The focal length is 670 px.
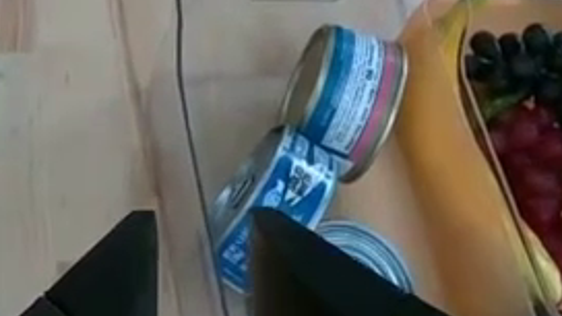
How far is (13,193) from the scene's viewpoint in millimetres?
345

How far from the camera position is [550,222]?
446 millimetres

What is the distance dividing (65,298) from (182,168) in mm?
325

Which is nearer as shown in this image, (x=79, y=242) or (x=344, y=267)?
(x=344, y=267)

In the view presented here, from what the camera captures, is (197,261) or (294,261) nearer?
(294,261)

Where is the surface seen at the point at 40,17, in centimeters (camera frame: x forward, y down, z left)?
(39.3, -8.7, 14.8)

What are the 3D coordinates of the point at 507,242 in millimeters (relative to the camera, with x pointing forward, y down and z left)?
(391, 45, -118)

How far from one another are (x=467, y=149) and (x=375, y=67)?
8.6 centimetres

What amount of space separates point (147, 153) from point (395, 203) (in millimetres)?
159

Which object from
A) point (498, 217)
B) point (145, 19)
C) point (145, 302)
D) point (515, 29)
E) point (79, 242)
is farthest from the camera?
point (515, 29)

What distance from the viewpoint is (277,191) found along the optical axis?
1.019 feet

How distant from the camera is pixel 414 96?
44.1cm

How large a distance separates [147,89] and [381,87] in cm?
13.8

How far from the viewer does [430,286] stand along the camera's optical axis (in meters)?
0.426

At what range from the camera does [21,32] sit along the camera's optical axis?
1.260 ft

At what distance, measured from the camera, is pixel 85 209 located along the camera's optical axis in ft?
1.177

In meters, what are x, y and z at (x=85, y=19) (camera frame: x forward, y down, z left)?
(0.406, -0.087, 0.122)

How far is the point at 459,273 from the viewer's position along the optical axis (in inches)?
16.74

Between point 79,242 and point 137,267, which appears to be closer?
point 137,267

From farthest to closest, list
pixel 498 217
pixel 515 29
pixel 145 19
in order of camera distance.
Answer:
pixel 515 29, pixel 145 19, pixel 498 217

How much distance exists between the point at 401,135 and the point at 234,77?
114mm

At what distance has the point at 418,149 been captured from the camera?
1.459 feet

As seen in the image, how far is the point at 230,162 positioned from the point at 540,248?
18.5cm
